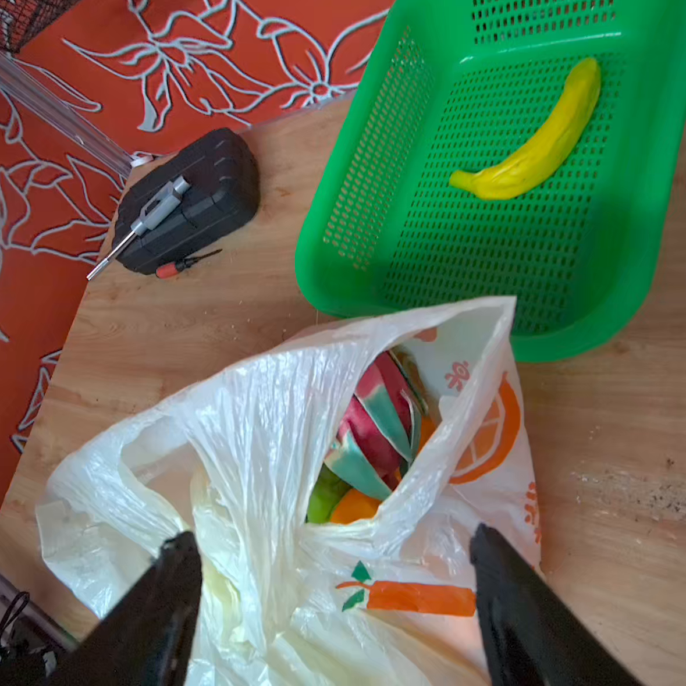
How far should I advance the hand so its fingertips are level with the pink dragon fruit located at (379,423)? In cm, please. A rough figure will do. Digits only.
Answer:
14
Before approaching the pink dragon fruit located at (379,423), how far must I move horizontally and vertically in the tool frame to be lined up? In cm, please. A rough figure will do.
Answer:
right: 3 / down: 8
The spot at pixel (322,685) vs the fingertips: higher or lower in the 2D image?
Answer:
lower
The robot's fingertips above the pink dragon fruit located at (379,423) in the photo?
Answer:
no
